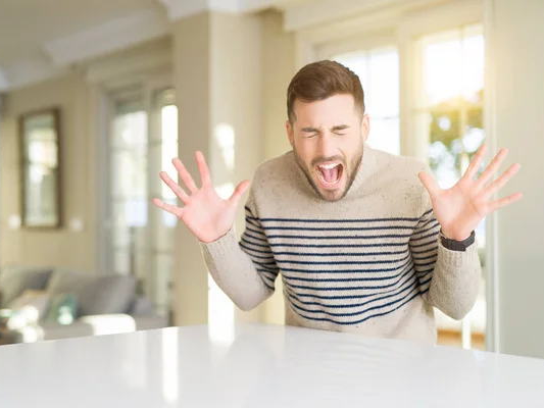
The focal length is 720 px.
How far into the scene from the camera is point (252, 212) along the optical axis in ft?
6.18

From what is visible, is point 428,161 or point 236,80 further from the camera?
point 236,80

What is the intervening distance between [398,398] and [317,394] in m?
0.12

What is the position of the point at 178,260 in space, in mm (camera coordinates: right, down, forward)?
(-597, 360, 4546)

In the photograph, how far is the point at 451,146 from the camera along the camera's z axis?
356 cm

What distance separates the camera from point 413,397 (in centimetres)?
103

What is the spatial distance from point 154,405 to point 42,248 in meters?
5.94

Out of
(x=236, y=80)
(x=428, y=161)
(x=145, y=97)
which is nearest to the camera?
(x=428, y=161)

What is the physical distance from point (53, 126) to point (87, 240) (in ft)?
3.84

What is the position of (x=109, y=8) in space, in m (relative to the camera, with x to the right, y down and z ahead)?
(-1.15, -1.38, 5.05)

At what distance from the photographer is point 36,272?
5567 millimetres

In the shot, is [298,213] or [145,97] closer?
[298,213]

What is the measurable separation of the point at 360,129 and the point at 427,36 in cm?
220

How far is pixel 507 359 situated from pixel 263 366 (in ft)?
1.42

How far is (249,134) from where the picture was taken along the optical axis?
4.49m

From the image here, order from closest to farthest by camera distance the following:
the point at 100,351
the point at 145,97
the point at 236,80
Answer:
the point at 100,351
the point at 236,80
the point at 145,97

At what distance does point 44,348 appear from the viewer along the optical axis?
1449mm

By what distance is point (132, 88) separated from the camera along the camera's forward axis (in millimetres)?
5691

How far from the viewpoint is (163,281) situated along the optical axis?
17.8 ft

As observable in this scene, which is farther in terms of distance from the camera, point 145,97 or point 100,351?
point 145,97

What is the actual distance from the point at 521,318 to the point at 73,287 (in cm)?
299

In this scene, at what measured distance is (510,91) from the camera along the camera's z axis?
318 centimetres

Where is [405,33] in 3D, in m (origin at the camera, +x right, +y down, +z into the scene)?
(0.69, -0.88, 3.70)
